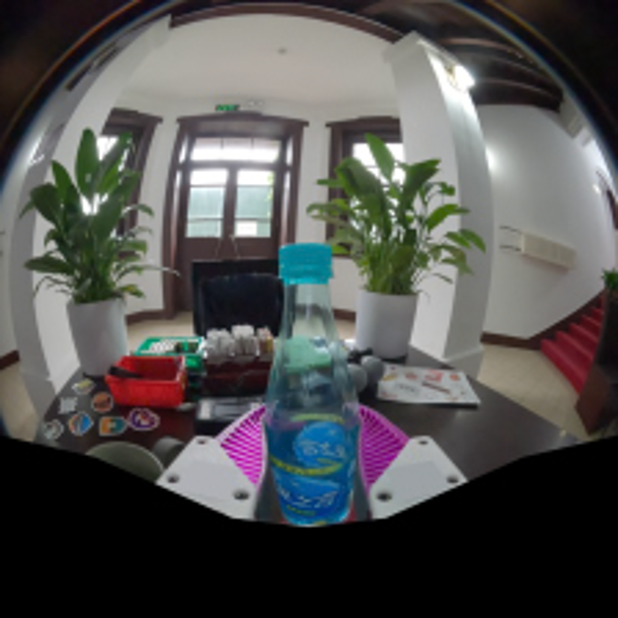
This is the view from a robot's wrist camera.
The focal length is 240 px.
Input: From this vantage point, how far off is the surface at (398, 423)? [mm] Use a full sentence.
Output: Looking through the camera, the surface at (398, 423) is about 376 millimeters away.
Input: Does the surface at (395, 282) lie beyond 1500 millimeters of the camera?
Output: no
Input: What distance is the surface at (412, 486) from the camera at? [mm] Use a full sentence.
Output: In this image, the depth of the surface at (412, 486) is roughly 58 millimeters.
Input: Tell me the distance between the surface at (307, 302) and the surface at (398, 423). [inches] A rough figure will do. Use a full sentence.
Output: The surface at (307, 302) and the surface at (398, 423) sit about 15 inches from each other.
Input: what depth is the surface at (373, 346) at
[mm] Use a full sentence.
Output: Measured from the camera, the surface at (373, 346) is 691 millimeters away.
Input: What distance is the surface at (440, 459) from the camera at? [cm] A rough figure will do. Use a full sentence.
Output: From the viewpoint of this photo, the surface at (440, 459) is 7 centimeters away.
